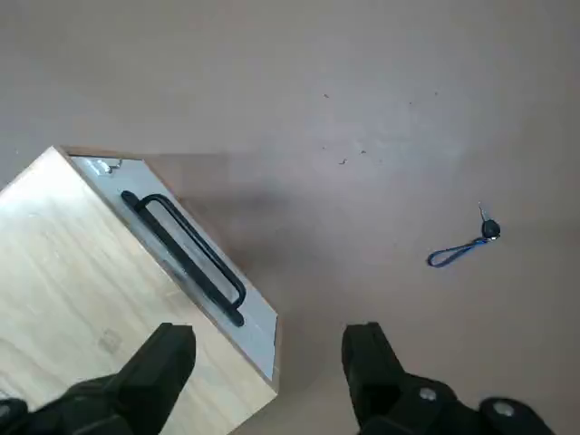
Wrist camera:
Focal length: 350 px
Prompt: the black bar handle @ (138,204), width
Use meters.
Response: 0.039 m

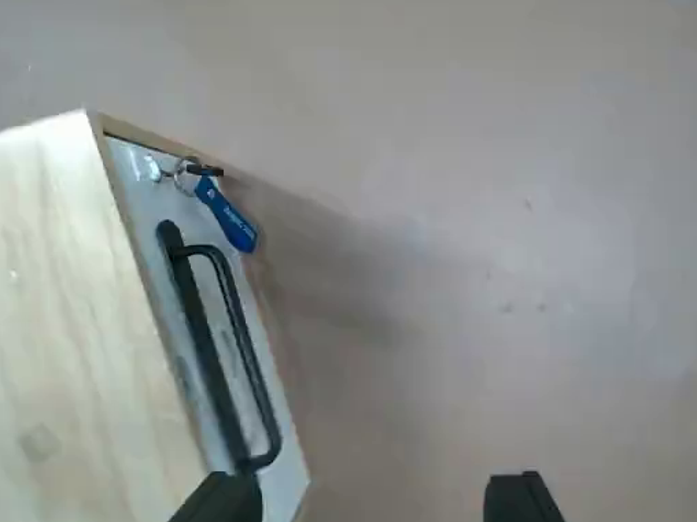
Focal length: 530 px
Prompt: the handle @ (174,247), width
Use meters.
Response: 0.037 m

